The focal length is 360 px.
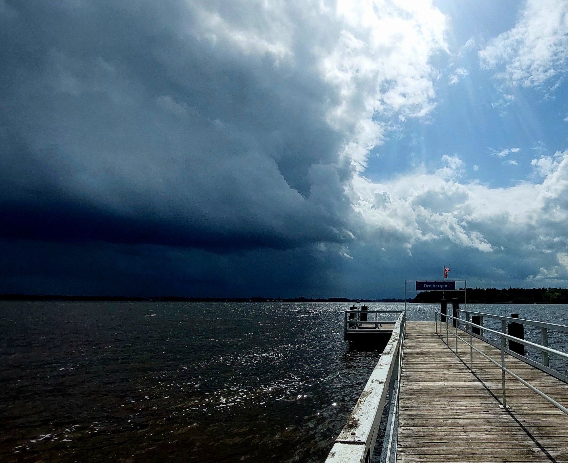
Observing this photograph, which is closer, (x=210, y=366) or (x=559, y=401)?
(x=559, y=401)

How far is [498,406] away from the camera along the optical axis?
6.00 m

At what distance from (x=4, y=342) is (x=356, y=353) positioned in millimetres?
29596

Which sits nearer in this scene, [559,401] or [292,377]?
[559,401]

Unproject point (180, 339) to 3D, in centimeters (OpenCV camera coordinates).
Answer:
(-926, 969, 3228)

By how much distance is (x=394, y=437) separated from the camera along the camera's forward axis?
4160 millimetres

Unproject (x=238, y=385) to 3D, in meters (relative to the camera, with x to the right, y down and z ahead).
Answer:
(-1.91, 6.51, 15.17)

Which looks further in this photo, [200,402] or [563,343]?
[563,343]

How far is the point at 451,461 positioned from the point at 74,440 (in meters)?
9.87

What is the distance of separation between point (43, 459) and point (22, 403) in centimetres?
568

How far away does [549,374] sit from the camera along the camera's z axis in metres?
7.92

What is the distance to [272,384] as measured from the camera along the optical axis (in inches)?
607

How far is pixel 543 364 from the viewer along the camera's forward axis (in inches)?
349

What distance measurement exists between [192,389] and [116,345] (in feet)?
54.0

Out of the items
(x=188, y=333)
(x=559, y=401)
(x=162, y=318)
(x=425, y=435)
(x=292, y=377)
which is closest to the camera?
(x=425, y=435)

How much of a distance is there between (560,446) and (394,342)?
8.41 feet

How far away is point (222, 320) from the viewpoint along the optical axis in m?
62.5

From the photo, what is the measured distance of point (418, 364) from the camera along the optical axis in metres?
9.57

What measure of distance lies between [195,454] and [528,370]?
324 inches

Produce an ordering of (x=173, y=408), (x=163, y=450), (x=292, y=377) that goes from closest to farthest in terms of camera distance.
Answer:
(x=163, y=450)
(x=173, y=408)
(x=292, y=377)

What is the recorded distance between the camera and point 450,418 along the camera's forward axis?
550 cm

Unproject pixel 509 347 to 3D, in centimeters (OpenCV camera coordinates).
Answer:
(871, 448, 1391)

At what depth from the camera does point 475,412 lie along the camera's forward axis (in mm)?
5727
